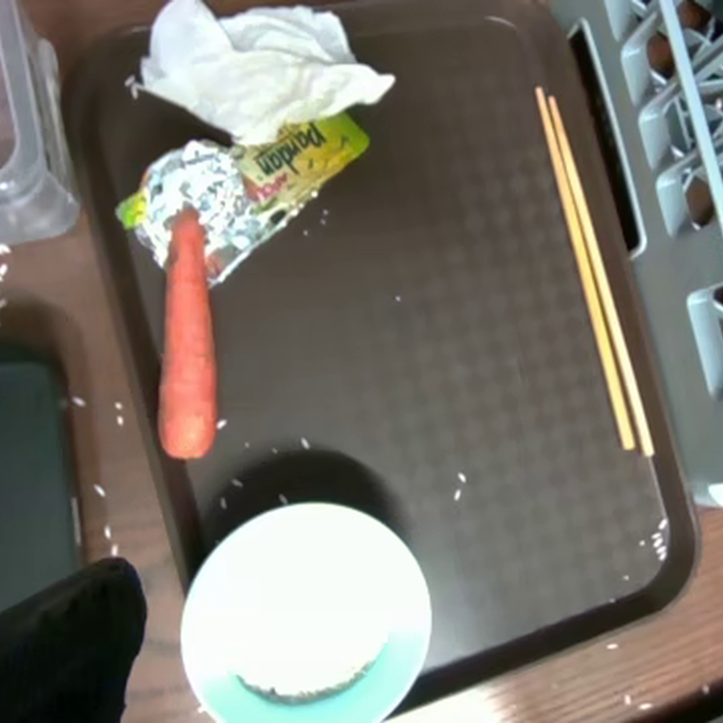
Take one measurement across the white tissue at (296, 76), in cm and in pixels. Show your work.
True size ≈ 13.9 cm
Endpoints: (141, 67), (391, 82)
Apparent size = sqrt((391 - 141)^2 + (82 - 67)^2) = 250 px
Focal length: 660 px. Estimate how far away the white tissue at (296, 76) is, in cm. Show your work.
Distance = focal length * true size / apparent size = 660 * 13.9 / 250 = 36.7 cm
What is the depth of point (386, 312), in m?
0.386
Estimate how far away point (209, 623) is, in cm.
31.7
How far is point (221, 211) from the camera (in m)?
0.356
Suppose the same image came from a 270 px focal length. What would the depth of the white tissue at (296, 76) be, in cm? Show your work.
Distance = focal length * true size / apparent size = 270 * 13.9 / 250 = 15.0 cm
